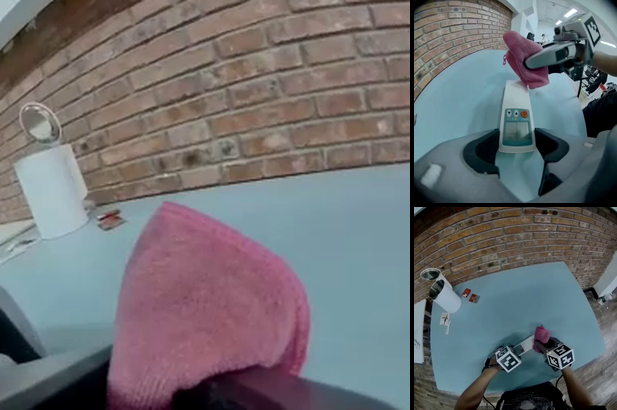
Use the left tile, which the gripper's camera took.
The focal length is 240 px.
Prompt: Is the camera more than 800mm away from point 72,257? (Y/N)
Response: N

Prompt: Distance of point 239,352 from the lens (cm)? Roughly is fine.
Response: 8cm

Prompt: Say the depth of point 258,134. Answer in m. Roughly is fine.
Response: 0.57m

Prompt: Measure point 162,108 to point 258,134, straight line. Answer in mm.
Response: 243mm

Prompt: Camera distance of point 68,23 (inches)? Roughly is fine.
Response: 22in

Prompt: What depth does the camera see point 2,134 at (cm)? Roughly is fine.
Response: 76cm

